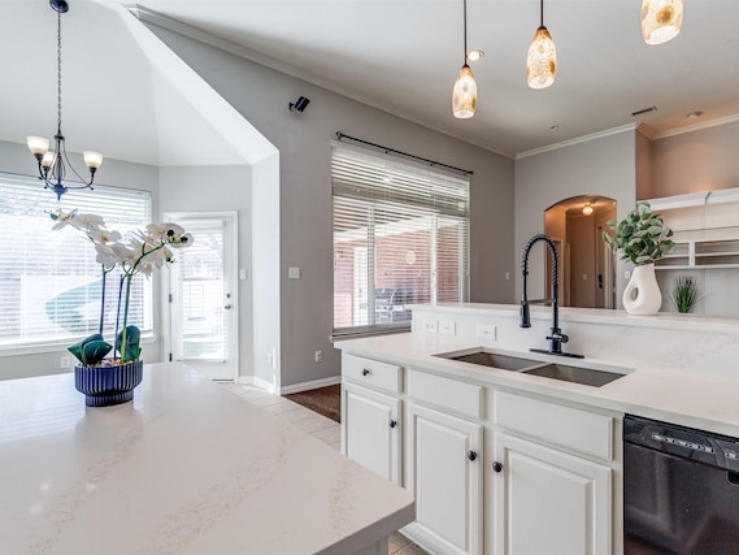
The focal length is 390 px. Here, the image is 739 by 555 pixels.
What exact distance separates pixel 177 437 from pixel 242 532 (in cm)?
43

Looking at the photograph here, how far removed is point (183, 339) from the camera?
15.8 feet

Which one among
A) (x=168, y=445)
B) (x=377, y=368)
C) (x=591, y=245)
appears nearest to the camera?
(x=168, y=445)

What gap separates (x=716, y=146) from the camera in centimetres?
518

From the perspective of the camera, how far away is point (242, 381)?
4598 millimetres

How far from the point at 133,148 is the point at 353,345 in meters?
4.15

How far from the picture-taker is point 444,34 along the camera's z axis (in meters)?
3.47

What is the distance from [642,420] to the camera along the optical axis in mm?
1067

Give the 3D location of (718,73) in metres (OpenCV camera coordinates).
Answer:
(3.74, -2.18, 4.05)

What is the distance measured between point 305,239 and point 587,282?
6.65 m

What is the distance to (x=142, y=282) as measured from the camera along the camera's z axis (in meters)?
4.93

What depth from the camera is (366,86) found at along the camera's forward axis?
443 cm

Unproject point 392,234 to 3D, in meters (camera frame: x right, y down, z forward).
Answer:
(0.31, -0.55, 5.03)

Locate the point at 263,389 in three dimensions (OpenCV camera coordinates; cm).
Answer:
(-115, 121, 432)

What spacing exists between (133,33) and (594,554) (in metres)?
4.62

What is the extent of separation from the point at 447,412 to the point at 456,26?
10.7 feet

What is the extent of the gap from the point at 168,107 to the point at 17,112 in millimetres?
1315

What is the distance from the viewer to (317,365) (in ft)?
14.0

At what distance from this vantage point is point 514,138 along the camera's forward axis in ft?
19.7

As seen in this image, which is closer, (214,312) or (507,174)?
(214,312)

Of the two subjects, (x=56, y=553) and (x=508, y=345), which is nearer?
(x=56, y=553)

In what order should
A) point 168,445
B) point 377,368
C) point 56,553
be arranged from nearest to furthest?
point 56,553 < point 168,445 < point 377,368

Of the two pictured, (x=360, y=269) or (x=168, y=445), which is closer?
(x=168, y=445)
